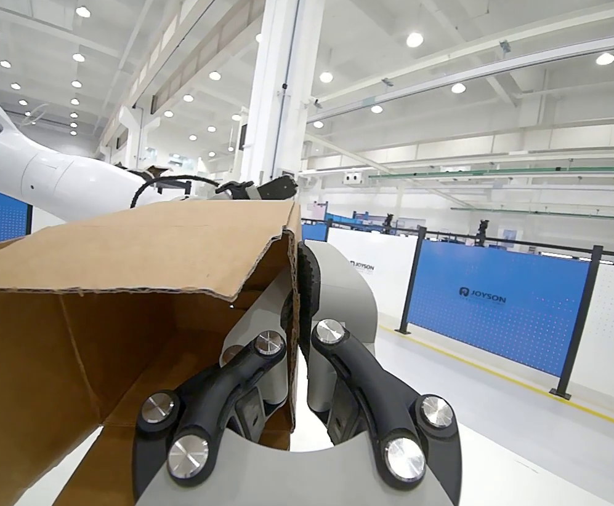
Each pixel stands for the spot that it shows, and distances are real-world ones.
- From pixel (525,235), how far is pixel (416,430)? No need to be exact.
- 5.4m.
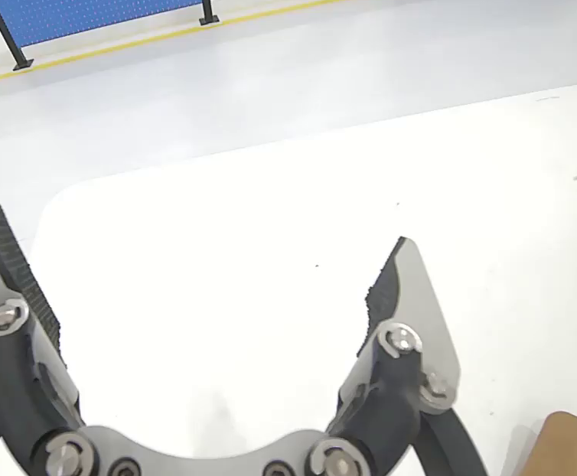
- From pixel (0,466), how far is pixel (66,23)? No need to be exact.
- 2.9m.
